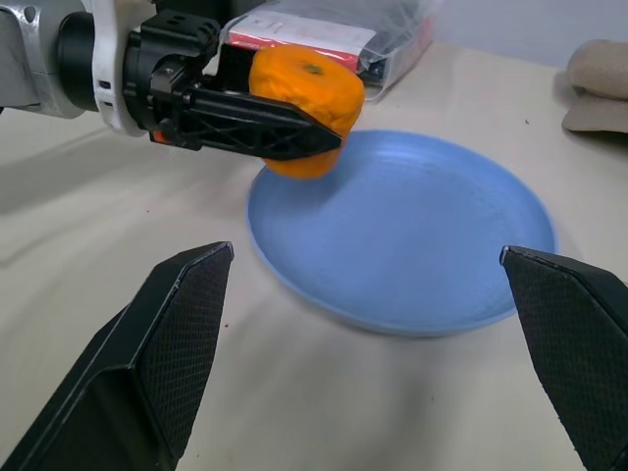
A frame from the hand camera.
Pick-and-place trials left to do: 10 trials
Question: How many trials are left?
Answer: There are 10 trials left.

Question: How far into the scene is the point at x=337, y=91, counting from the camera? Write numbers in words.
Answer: Twenty centimetres

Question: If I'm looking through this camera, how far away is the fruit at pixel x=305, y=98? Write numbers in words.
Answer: Nineteen centimetres

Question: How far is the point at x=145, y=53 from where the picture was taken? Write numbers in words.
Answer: Eighteen centimetres

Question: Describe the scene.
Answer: A robot gripper on the left holds an orange, round fruit at the edge of a blue plate on a pale table. Behind it is a clear plastic bag with red and white contents, and a brown object sits at the far right. Two black textured gripper fingers reach in from the lower corners.

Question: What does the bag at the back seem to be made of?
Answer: It seems to be made of clear plastic.

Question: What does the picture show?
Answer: A black robot gripper is holding an orange fruit by a round blue plate on a light-coloured table.

